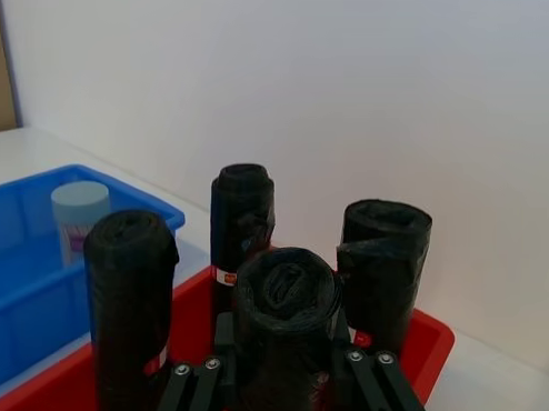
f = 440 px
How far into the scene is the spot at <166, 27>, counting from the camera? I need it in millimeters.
It's roughly 489 millimeters from the lens.
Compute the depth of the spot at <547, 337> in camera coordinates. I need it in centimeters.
Approximately 35.9 centimeters.
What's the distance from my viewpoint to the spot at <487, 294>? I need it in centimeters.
Around 37.6 centimeters.
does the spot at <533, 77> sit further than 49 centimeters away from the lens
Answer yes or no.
No
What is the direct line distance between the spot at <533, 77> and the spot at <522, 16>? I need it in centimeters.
About 4.2 centimeters apart.
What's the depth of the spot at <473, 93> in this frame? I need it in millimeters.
Roughly 325 millimeters.
